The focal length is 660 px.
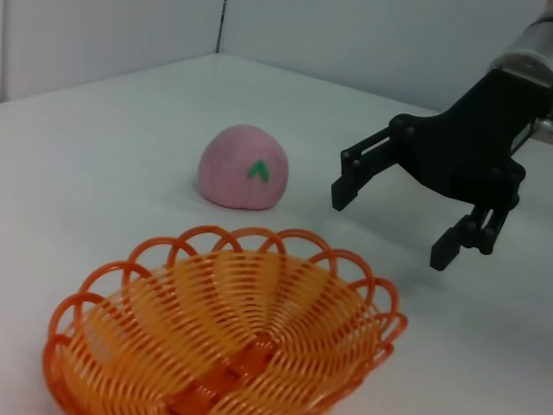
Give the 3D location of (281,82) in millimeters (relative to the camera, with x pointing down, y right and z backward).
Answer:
(-153, 6, -808)

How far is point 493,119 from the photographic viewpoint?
40.3 centimetres

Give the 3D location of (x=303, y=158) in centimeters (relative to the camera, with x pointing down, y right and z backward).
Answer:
(-4.3, 2.3, -58.2)

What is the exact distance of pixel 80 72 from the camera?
63.2cm

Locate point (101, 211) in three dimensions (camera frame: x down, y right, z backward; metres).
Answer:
(0.003, -0.112, -0.422)

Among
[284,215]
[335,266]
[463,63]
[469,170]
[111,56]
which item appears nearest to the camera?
[335,266]

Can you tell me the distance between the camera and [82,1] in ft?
1.97

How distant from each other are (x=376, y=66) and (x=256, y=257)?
0.53m

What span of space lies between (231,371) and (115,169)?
0.23m

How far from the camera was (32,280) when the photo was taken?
0.34m

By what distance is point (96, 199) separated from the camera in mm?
435

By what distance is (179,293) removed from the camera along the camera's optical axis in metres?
0.32

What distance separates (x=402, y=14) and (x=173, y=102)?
308mm

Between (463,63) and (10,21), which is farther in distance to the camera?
(463,63)

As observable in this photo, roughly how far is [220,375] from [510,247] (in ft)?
0.93

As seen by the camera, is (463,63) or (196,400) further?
(463,63)

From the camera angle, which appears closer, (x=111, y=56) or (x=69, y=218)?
(x=69, y=218)

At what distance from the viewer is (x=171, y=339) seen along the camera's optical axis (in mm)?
301

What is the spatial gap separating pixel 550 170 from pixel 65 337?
0.57m

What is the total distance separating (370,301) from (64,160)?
266mm

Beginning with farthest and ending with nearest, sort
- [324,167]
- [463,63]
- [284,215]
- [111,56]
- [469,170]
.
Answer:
[463,63]
[111,56]
[324,167]
[284,215]
[469,170]

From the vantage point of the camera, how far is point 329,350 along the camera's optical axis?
31.5 centimetres

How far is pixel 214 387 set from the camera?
28.7 cm
